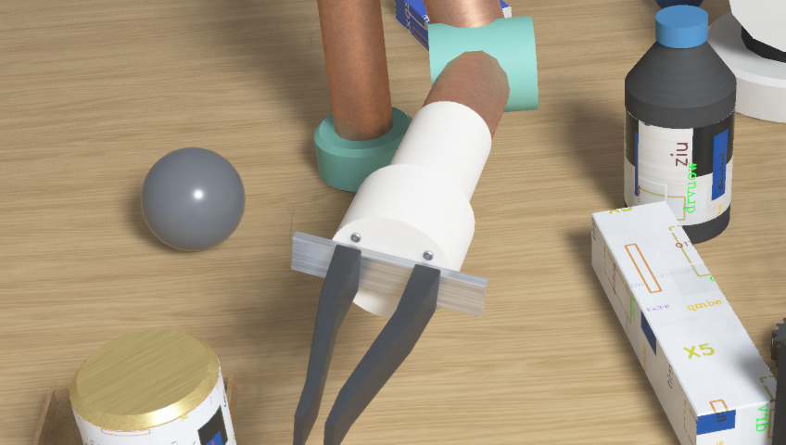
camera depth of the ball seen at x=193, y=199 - 85.2 cm
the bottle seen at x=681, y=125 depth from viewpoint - 80.4 cm
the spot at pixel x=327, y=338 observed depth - 57.8 cm
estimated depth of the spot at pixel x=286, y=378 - 78.0 cm
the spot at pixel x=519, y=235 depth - 87.6 cm
